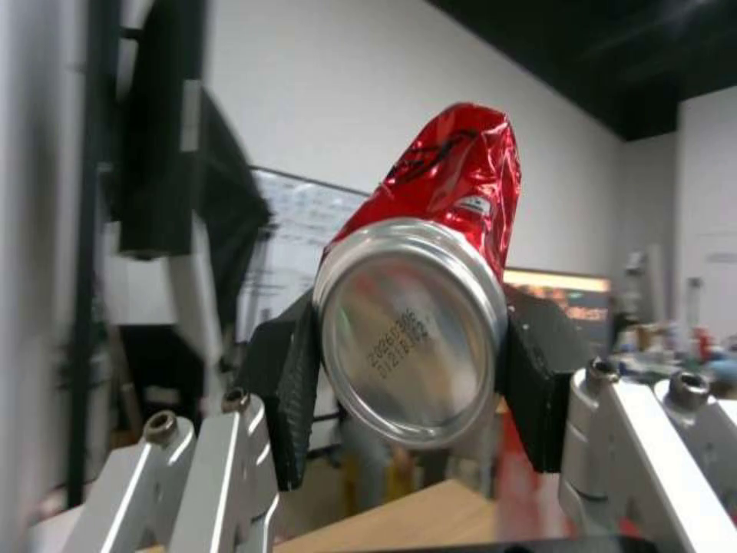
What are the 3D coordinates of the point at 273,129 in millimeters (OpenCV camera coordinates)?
(-671, -809, 2688)

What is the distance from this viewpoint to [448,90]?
3.751 metres

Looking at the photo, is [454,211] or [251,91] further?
[251,91]

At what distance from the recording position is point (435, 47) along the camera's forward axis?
364.8cm

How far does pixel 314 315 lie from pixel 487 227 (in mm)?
52

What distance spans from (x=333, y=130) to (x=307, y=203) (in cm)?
52.5

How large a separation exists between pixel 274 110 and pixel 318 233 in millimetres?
735

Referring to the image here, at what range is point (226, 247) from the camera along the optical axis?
1110mm

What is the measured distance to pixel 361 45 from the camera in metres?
3.138

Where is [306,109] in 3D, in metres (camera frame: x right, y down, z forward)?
(-0.459, -0.969, 2.842)

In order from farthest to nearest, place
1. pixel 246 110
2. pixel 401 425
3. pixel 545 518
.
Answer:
pixel 246 110, pixel 545 518, pixel 401 425

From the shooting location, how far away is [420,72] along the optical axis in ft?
11.561

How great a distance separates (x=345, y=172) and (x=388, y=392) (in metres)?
3.020

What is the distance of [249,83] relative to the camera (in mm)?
2590

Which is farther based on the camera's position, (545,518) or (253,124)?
(253,124)

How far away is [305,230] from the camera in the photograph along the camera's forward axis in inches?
110.08

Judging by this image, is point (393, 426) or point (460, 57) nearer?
point (393, 426)

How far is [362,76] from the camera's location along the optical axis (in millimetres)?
3144

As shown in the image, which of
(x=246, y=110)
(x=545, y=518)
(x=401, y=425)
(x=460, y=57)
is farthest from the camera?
(x=460, y=57)

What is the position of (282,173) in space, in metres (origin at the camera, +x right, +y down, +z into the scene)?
(-0.610, -0.569, 2.690)

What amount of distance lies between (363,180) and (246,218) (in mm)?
2078

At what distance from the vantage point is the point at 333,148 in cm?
297.6

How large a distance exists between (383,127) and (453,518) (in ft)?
9.331
